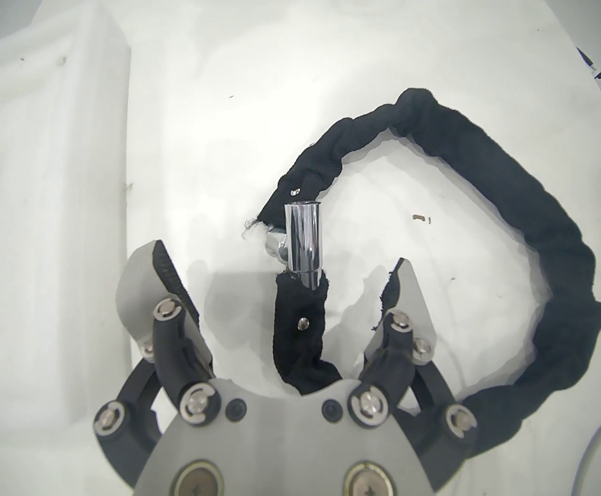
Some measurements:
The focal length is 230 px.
Query: Now determine: the chrome cylinder at [303, 244] or the surface at [178, 237], which is farther from the camera?
Result: For the chrome cylinder at [303, 244] versus the surface at [178, 237], the deeper object is the surface at [178, 237].
Query: Distance of the surface at [378, 129] from the lens?
Result: Along the camera's viewing axis, the surface at [378, 129] is 0.145 metres out.
Query: Where along the depth axis is the surface at [328, 267], counting from the camera?
Result: The surface at [328, 267] appears at a camera distance of 0.141 metres.
Query: Of the surface at [285, 25] and the surface at [263, 221], which sits deeper in the scene?
Result: Measured from the camera, the farther of the surface at [285, 25] and the surface at [263, 221] is the surface at [285, 25].
Query: Looking at this photo, what's the depth of the surface at [377, 93]?
Result: The surface at [377, 93] appears at a camera distance of 0.167 metres.
Query: How far off is the chrome cylinder at [303, 244] from the surface at [377, 93]?
Result: Going straight from the surface at [377, 93] to the chrome cylinder at [303, 244] covers 0.144 metres.
